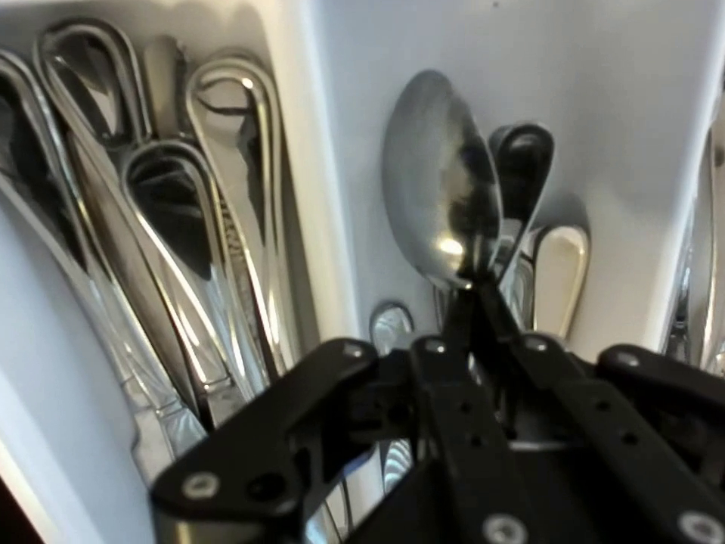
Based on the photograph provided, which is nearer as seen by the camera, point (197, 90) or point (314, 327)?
point (197, 90)

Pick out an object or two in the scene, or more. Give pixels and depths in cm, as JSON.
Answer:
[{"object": "spoon", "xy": [440, 177], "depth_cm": 14.8}]

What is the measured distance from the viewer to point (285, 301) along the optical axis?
6.44 inches

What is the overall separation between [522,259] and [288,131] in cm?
8.9

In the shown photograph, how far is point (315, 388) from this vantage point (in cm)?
11.1

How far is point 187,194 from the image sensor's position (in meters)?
0.147

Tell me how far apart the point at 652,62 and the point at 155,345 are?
164mm

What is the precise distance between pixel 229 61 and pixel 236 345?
0.263 ft

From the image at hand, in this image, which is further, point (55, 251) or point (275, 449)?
point (55, 251)

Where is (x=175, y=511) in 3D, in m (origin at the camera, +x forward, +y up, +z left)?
(0.080, -0.034, 0.027)

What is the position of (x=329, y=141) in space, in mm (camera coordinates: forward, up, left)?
(138, 32, 8)

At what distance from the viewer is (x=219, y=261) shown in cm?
15.5

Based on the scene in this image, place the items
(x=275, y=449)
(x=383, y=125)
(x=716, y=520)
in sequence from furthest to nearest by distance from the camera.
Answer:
1. (x=383, y=125)
2. (x=275, y=449)
3. (x=716, y=520)

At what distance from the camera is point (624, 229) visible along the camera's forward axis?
0.574 feet

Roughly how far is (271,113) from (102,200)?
1.96 inches

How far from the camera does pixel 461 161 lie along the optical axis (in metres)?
0.146

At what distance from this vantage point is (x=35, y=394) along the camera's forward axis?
0.141m

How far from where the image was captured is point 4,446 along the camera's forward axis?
135 mm
